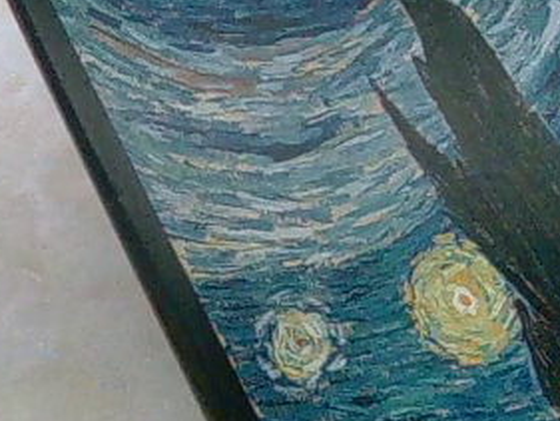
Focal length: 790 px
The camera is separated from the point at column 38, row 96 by 0.190 m.
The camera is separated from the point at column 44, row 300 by 0.180 m.
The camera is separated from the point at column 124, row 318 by 0.180 m.
